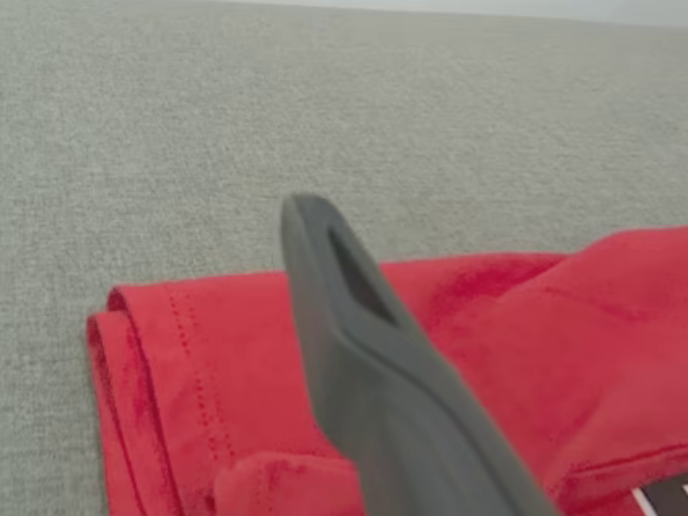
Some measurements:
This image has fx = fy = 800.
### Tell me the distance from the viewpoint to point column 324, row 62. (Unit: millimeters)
375 millimeters

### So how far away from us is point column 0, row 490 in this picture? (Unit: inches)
7.0 inches

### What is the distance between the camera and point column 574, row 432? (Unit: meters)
0.240 meters

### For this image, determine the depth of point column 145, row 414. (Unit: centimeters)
19.5 centimeters

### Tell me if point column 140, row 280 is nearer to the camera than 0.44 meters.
Yep

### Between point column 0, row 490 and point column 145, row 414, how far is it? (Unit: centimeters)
3.8 centimeters

